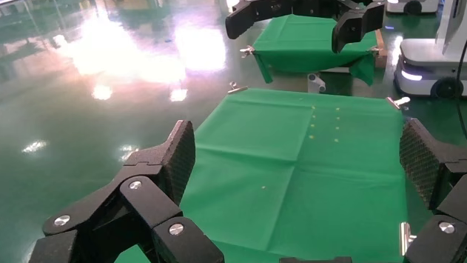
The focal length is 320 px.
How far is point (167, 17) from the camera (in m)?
3.88
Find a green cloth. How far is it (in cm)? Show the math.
Pixel: (310, 42)
Opposite edges: (254, 48), (370, 51)
Apparent span = sqrt((370 - 254)^2 + (51 - 48)^2) = 116 px
True span: about 52.2 cm
Depth = focal length * true span / apparent span = 320 * 52.2 / 116 = 144.0 cm
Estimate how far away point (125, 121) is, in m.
2.08
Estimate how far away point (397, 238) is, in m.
0.61
